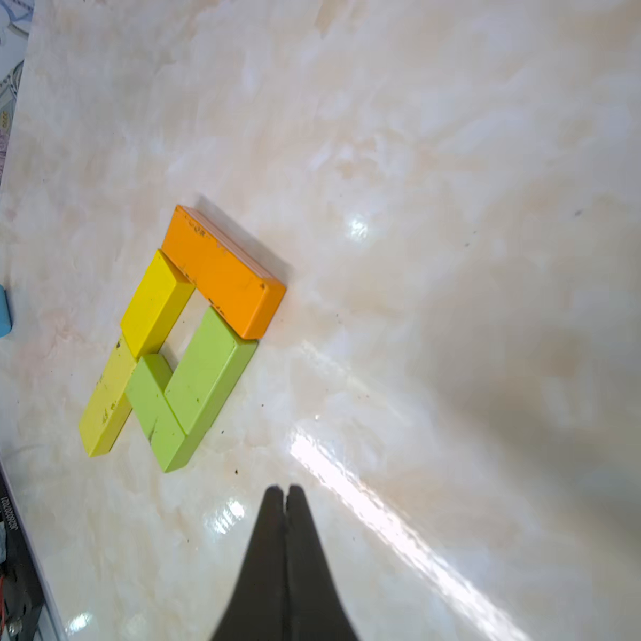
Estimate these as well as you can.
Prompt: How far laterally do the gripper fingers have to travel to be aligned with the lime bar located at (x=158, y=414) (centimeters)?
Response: left by 7.8

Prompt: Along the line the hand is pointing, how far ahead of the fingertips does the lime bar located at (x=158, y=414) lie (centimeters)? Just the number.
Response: 9.6

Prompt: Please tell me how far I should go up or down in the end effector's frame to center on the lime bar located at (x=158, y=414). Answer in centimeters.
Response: down by 5.4

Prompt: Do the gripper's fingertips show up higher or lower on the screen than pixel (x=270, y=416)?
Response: lower

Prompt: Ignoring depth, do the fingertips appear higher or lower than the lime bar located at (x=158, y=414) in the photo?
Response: lower

